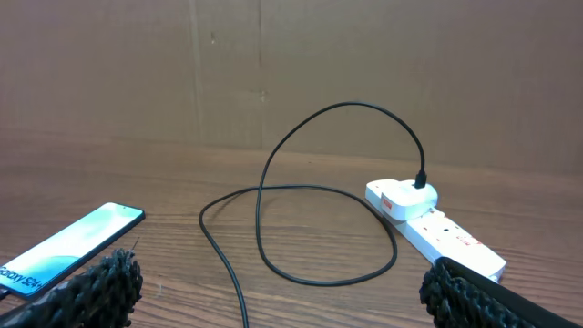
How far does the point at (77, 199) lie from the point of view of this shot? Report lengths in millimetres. 467mm
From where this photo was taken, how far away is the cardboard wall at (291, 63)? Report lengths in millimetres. 577mm
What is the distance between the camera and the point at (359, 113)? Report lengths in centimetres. 59cm
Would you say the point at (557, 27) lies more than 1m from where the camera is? no
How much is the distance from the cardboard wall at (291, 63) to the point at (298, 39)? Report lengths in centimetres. 4cm
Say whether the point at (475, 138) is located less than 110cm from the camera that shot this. yes
